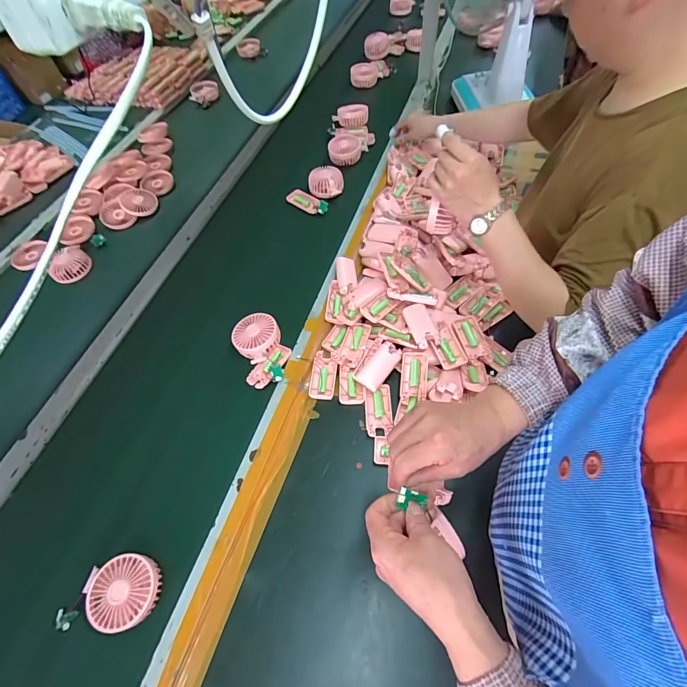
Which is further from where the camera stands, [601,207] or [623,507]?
[601,207]

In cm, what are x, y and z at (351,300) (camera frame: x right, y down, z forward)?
(1.6, -8.7, 76.0)

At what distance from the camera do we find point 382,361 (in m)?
0.689

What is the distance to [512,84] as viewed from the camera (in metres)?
1.127

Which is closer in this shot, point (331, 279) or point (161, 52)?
point (331, 279)

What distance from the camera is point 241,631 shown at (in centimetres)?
51.9

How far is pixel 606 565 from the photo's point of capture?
0.672ft

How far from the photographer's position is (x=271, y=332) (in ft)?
2.370

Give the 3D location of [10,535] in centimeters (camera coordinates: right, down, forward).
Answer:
(-54.8, 31.6, 62.3)

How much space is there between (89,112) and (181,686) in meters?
1.665

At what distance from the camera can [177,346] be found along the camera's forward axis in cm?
92.2

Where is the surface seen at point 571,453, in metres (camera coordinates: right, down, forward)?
(0.159, 0.077, 0.264)

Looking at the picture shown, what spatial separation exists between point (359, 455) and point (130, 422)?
49.9cm

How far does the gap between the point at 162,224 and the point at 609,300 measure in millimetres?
1063

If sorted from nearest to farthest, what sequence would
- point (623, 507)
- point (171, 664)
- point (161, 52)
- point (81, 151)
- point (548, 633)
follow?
point (623, 507) → point (548, 633) → point (171, 664) → point (81, 151) → point (161, 52)

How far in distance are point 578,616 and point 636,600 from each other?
54mm

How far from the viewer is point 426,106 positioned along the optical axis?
1.277 meters

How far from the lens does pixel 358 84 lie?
4.296 feet

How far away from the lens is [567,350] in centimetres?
34.7

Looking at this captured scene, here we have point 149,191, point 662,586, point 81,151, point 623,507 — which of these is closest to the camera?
point 662,586

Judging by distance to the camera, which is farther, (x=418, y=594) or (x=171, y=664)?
(x=171, y=664)

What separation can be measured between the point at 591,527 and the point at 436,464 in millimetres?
136

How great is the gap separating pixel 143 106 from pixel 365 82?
0.778 m
